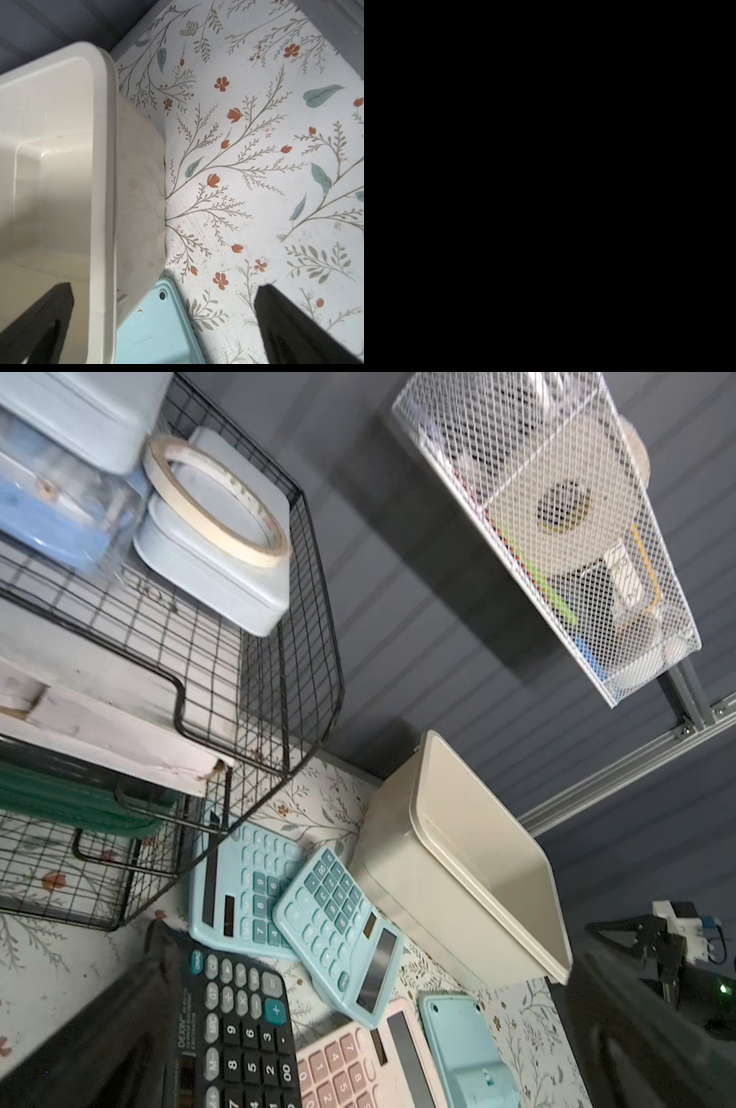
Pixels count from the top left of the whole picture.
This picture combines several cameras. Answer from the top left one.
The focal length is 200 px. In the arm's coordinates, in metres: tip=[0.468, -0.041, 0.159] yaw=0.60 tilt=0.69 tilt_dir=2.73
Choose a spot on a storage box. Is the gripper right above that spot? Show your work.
Storage box: at (103, 157)
Where the gripper would land: (221, 240)
Gap right in the picture ≈ -0.048 m
Gap up in the picture ≈ 0.067 m
Picture right, in the arm's axes = (cos(yaw), sin(yaw)) = (cos(0.60), sin(0.60)) = (0.825, 0.565)
Picture up, in the arm's axes = (-sin(yaw), cos(yaw)) = (-0.565, 0.825)
Move = gap right · picture right + gap up · picture up = -0.048 · (0.825, 0.565) + 0.067 · (-0.565, 0.825) = (-0.077, 0.028) m
New position = tip + move = (0.468, -0.041) + (-0.077, 0.028) = (0.391, -0.013) m
Length of the move = √((-0.077)² + 0.028²) = 0.082 m
Lined up (within 0.02 m)? 0.082 ≥ 0.02, so no
